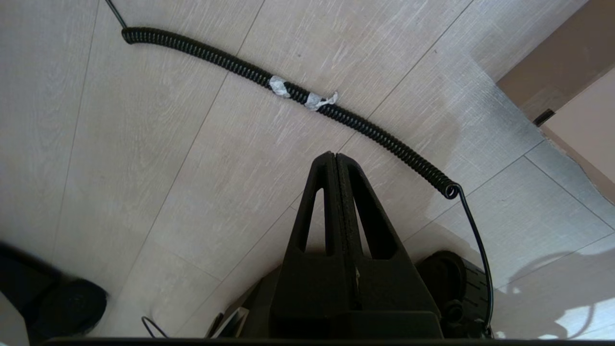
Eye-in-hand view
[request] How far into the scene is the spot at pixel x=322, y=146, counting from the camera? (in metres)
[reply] around 0.484 m
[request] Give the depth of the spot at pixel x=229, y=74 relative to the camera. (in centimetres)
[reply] around 45.3 cm
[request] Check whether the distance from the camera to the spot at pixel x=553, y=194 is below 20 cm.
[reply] no
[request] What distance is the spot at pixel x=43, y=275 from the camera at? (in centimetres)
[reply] around 92.1 cm
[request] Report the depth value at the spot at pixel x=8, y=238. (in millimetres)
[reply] around 882 mm
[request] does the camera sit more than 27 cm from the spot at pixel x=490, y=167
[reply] yes
